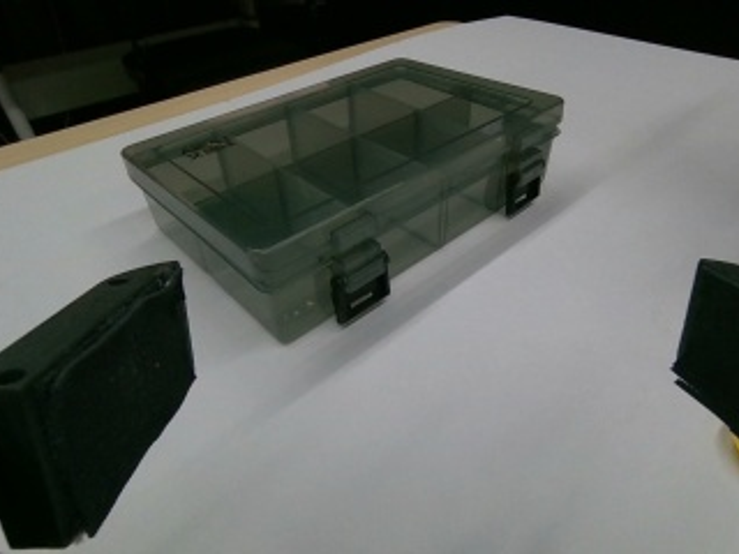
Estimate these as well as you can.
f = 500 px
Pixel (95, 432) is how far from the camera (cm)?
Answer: I'd say 7 cm.
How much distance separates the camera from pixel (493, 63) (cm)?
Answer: Close to 47 cm.
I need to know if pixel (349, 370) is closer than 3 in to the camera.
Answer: nope
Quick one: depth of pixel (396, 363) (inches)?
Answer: Looks like 8 in.
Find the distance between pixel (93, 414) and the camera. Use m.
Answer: Estimated at 0.07 m.
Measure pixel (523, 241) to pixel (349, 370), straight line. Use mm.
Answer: 119 mm
